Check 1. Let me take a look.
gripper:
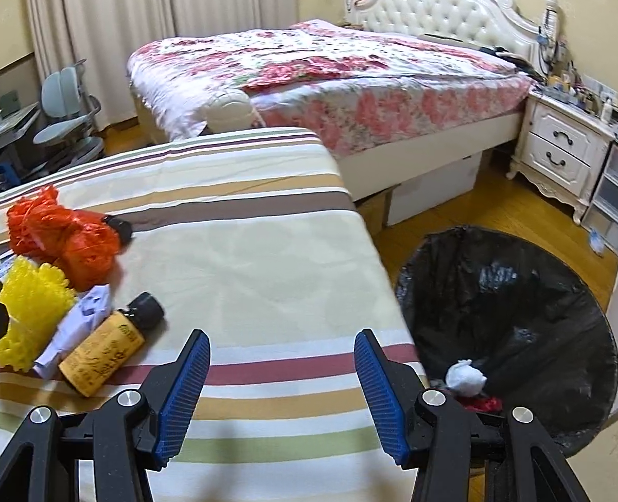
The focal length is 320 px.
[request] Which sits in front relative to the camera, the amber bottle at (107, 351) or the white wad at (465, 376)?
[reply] the amber bottle
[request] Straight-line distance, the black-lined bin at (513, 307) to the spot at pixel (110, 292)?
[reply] 0.417 m
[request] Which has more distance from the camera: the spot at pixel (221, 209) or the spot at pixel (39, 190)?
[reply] the spot at pixel (39, 190)
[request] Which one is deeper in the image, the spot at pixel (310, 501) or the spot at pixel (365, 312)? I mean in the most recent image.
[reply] the spot at pixel (365, 312)
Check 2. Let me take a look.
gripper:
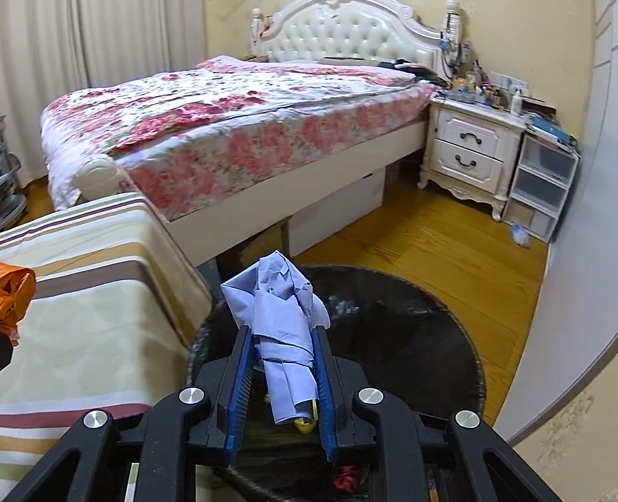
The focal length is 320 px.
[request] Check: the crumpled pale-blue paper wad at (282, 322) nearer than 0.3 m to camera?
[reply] yes
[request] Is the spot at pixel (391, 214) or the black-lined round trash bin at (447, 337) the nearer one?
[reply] the black-lined round trash bin at (447, 337)
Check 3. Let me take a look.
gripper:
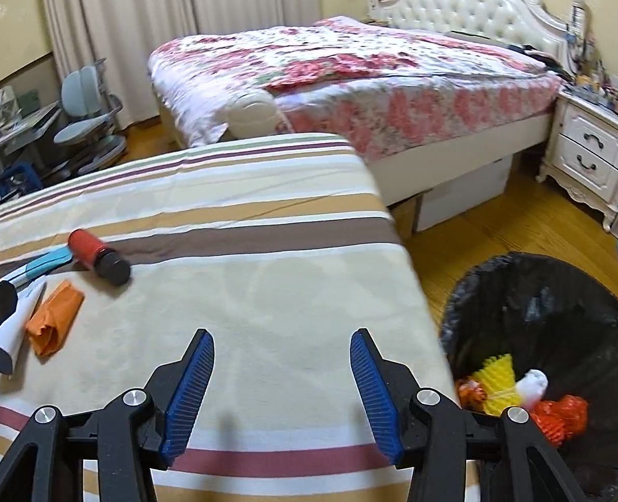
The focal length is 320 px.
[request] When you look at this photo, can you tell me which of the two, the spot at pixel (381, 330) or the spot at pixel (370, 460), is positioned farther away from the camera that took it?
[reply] the spot at pixel (381, 330)
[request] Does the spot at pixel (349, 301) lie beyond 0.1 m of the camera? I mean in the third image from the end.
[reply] yes
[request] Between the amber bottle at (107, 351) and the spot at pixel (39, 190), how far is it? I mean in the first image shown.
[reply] 0.356 m
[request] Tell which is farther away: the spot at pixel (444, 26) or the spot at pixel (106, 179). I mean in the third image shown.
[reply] the spot at pixel (444, 26)
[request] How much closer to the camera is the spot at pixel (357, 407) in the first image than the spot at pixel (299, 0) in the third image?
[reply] 2.224 m
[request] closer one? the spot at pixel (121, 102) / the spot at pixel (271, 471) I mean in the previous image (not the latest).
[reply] the spot at pixel (271, 471)
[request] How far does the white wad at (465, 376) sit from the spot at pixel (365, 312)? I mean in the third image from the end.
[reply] 0.220 m
